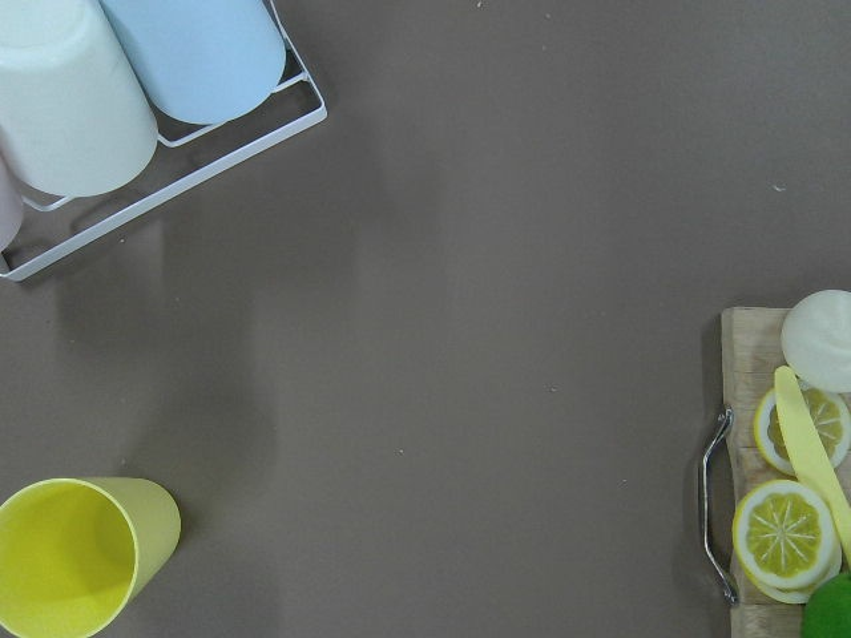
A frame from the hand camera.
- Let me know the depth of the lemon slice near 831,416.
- About 14.4 inches
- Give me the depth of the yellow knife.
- About 14.1 inches
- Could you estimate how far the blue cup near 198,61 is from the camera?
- About 11.2 inches
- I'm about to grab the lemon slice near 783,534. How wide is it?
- About 2.3 inches
